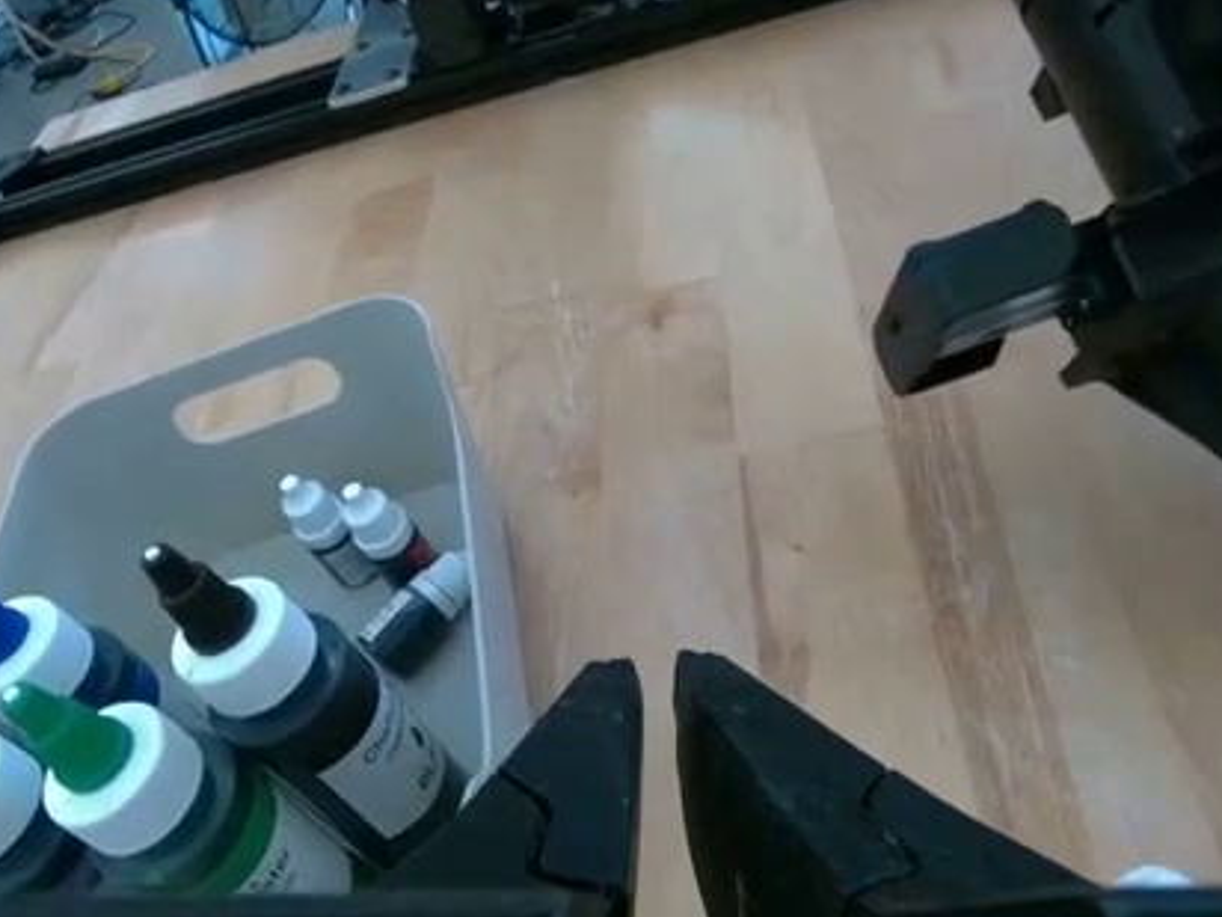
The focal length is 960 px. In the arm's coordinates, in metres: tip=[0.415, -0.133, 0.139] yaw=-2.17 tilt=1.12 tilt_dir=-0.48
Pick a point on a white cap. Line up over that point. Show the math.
White cap: pixel (123, 814)
Where the gripper would land: below the image
Offset right in the image ~ -0.112 m
Offset up in the image ~ 0.024 m
Image right, in the arm's axes = (cos(yaw), sin(yaw)) = (cos(-2.17), sin(-2.17)) = (-0.564, -0.826)
Image up, in the arm's axes = (-sin(yaw), cos(yaw)) = (0.826, -0.564)
Move = offset right * image right + offset up * image up = -0.112 * (-0.564, -0.826) + 0.024 * (0.826, -0.564) = (0.083, 0.079) m
Goal = tip + move = (0.415, -0.133) + (0.083, 0.079) = (0.498, -0.054) m
Length of the move = sqrt(0.083**2 + 0.079**2) = 0.115 m
Lined up to begin with (within 0.02 m)? 0.115 >= 0.02, so no
